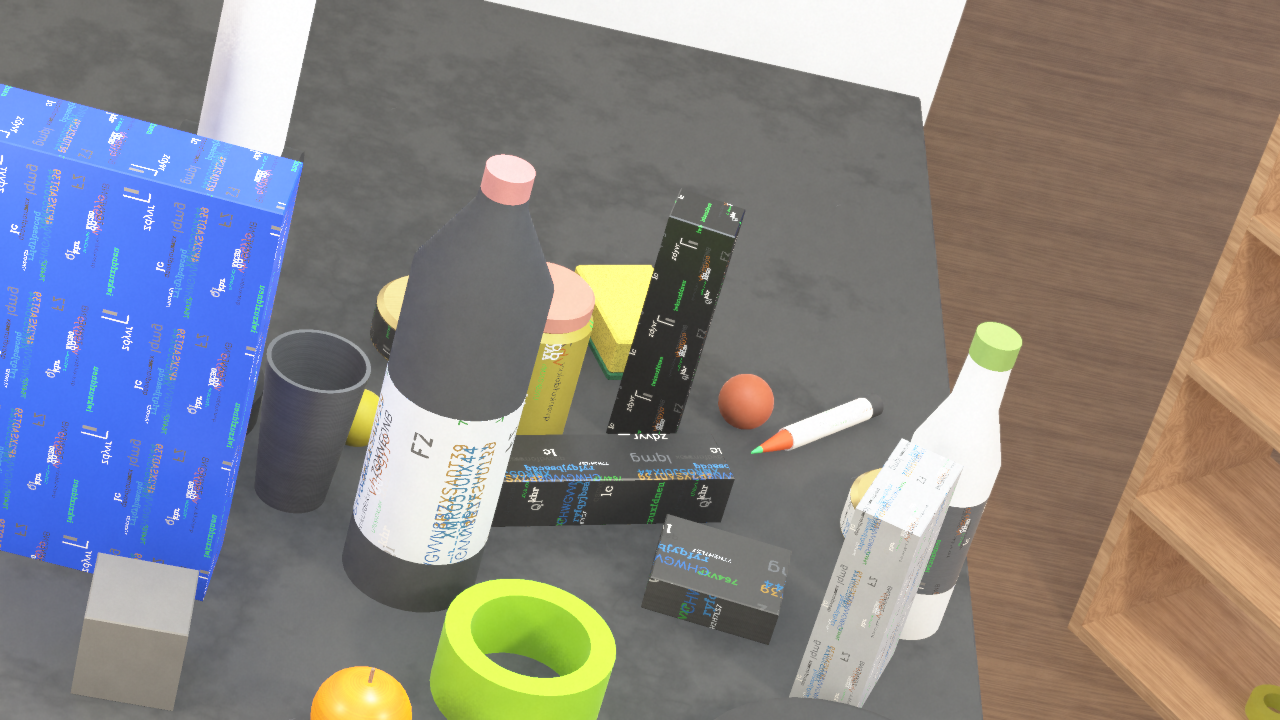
Taking depth into account, what's the distance between the box at (676, 315) and point (122, 551) in feet?

1.4ft.

What is the distance between the camera and the block at (135, 631) in feet?

6.1ft.

What's the as-the-crow-flies distance from the block at (135, 631) to point (429, 463) in feet?

0.7ft.

what depth is the box at (676, 315) at
Report lengths in feet.

7.1ft.

